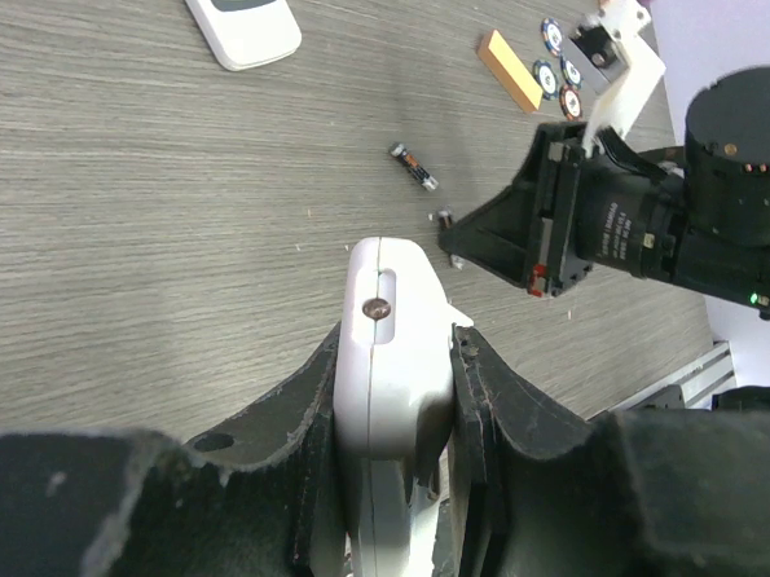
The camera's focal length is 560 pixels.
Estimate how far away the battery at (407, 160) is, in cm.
40.4
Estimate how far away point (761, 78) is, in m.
0.230
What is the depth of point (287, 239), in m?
0.315
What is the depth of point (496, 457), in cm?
7.4
